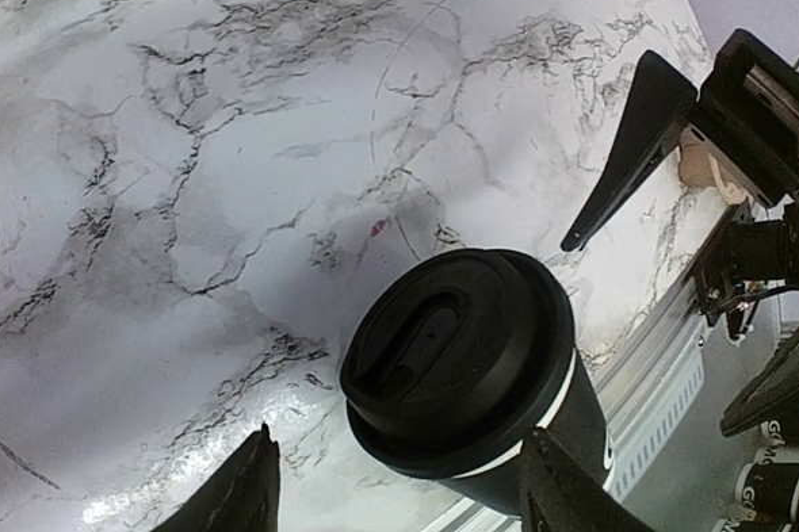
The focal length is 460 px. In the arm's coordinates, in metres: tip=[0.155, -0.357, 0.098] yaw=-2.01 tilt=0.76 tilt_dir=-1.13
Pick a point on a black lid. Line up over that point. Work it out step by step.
Black lid: pixel (454, 348)
Going straight down, the gripper lands at: (283, 378)
Offset right in the picture ~ 0.036 m
Offset up in the picture ~ 0.018 m
Picture right, in the arm's axes = (cos(yaw), sin(yaw)) = (cos(-2.01), sin(-2.01)) = (-0.425, -0.905)
Picture up, in the arm's axes = (-sin(yaw), cos(yaw)) = (0.905, -0.425)
Move = offset right * picture right + offset up * picture up = 0.036 * (-0.425, -0.905) + 0.018 * (0.905, -0.425) = (0.001, -0.040) m
Goal = tip + move = (0.155, -0.357) + (0.001, -0.040) = (0.156, -0.397) m
Length of the move = sqrt(0.001**2 + (-0.040)**2) = 0.040 m
Lined up already (within 0.02 m)? 0.040 >= 0.02, so no
